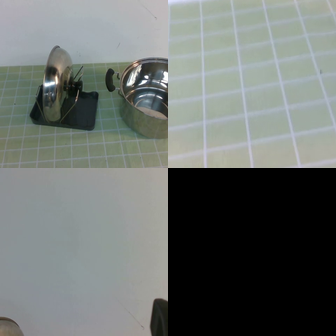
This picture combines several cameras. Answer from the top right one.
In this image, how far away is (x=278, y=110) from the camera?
1.560ft

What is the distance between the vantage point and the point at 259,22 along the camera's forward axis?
0.59m

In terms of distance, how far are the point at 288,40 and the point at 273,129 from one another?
0.15 m

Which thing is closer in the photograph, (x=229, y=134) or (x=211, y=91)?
(x=229, y=134)

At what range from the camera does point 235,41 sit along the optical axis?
1.880 feet

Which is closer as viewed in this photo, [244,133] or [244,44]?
[244,133]

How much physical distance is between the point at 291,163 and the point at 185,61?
0.22 m

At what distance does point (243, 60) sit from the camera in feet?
1.78

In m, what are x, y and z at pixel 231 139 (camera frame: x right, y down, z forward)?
(-0.022, 0.062, 0.459)

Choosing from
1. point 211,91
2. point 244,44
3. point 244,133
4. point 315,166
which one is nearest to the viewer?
point 315,166

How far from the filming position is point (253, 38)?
571mm

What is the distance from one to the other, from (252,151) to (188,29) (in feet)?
0.80

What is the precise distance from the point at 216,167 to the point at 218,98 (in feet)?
0.32

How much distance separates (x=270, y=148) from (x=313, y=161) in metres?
0.05

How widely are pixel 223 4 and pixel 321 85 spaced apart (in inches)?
9.10

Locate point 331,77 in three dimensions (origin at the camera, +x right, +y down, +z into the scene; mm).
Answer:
(99, -8, 499)

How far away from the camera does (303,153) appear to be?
43.1 cm

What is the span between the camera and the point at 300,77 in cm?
50.7

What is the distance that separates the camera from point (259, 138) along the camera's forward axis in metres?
0.45

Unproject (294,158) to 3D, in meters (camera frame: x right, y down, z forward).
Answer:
(0.045, 0.079, 0.428)

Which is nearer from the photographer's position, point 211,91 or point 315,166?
point 315,166

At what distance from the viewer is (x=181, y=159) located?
0.45 meters

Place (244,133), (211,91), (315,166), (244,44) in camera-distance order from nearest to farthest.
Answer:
(315,166)
(244,133)
(211,91)
(244,44)
